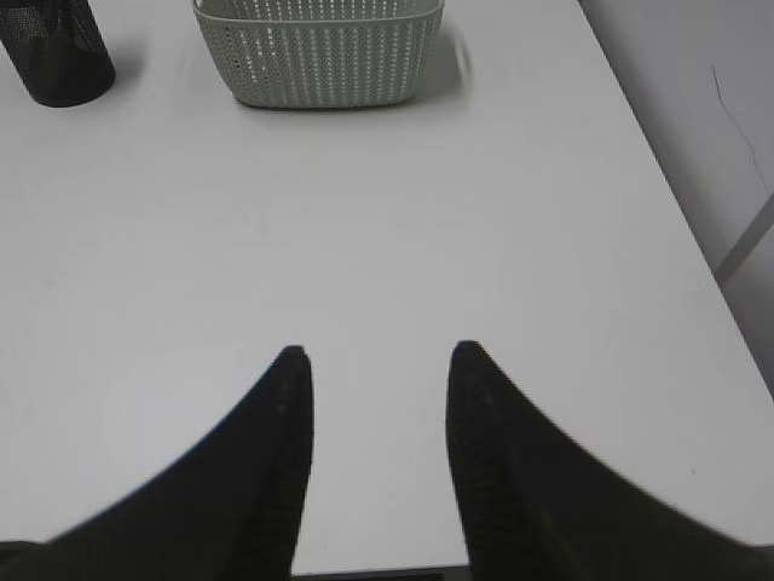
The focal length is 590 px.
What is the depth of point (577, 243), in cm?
44.0
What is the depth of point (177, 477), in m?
0.07
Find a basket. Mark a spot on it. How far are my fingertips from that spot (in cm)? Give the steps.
Where the fingertips would meet: pixel (383, 392), depth ≈ 12.1 cm
Basket: pixel (283, 53), depth ≈ 48.8 cm
Ahead = object depth − fingertip depth = 48.8 − 12.1 = 36.7 cm
Right of the fingertips ≈ -8.6 cm
Down from the fingertips ≈ -20.1 cm
Distance = √(ahead² + right² + down²) = √(36.7² + (-8.6)² + (-20.1)²) = 42.7 cm
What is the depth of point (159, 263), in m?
0.42
